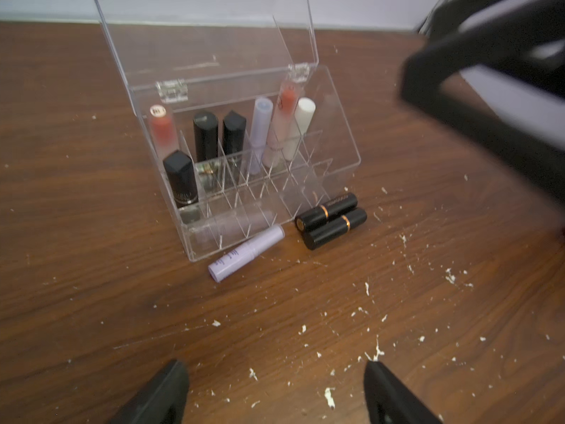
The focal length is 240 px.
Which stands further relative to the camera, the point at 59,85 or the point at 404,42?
the point at 404,42

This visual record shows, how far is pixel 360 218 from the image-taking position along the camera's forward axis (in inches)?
11.07

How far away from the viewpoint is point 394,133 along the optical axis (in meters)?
0.411

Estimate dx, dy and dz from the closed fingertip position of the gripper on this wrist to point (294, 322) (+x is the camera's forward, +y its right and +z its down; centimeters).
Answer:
(13.0, 1.5, 4.2)

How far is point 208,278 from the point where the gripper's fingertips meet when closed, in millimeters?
145

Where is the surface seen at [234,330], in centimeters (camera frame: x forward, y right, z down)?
(20.4, -4.3, 9.9)

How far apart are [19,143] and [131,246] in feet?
0.524

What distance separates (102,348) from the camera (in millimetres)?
173

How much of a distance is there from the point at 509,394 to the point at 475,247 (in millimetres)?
161

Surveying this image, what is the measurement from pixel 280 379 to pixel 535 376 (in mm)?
292

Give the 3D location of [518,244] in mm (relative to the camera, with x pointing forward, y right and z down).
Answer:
(358, 342, 45)

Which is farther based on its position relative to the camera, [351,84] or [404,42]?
[404,42]

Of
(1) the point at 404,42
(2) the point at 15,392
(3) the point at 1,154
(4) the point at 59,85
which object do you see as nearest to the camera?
(2) the point at 15,392

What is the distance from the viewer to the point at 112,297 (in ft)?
0.629

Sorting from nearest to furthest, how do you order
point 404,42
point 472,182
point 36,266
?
point 36,266 → point 472,182 → point 404,42

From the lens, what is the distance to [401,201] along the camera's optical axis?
0.339 metres

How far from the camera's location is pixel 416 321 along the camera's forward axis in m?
0.256

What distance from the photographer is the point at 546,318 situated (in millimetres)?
306

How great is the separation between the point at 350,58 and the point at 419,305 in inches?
17.29

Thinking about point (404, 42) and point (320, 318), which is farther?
point (404, 42)

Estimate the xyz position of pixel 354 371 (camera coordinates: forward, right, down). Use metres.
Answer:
(0.214, 0.066, 0.139)

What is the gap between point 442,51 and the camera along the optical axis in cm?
8.6

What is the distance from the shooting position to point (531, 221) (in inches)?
15.49

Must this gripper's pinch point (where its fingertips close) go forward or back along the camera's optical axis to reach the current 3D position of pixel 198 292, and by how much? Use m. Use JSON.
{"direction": "forward", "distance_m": 0.121}

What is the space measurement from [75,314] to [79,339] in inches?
0.75

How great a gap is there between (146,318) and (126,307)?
0.019 meters

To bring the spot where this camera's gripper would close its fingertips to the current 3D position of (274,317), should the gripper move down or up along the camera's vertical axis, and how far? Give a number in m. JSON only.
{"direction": "down", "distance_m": 0.036}
